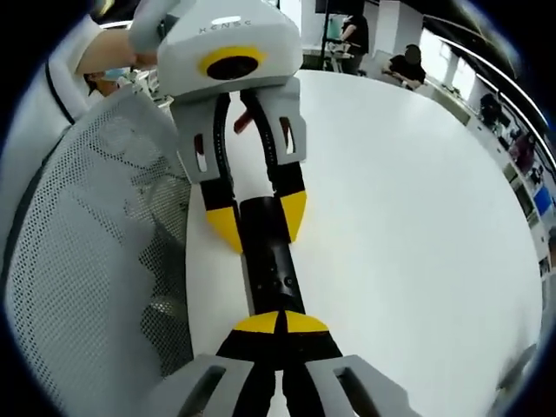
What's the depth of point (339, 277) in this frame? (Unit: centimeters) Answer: Close to 15 centimeters.
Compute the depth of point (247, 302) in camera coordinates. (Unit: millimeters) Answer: Close to 142 millimeters.
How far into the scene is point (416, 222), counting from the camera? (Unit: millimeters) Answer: Somewhere near 180 millimeters.
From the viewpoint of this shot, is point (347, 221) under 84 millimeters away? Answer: no
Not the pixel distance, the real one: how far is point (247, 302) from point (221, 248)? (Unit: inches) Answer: Estimated: 2 inches.
